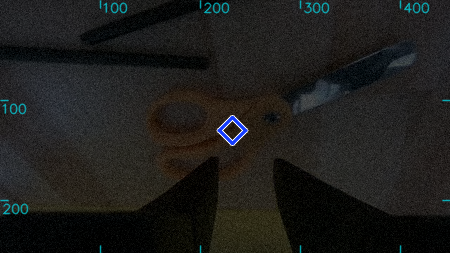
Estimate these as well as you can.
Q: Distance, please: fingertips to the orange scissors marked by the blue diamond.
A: ~0.8 inches
